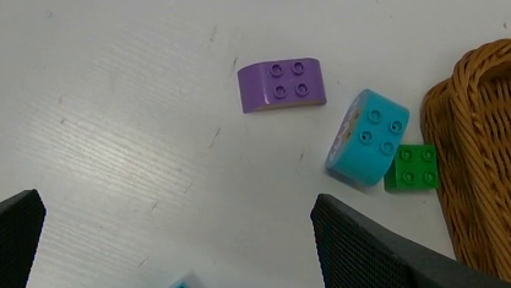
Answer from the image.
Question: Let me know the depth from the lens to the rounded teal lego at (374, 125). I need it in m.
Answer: 0.319 metres.

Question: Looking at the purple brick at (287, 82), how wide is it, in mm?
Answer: 32 millimetres.

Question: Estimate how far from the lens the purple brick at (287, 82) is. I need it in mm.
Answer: 338 millimetres.

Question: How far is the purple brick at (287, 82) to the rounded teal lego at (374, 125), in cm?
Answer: 6.5 centimetres.

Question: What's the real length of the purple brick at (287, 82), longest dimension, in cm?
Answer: 5.8 centimetres.

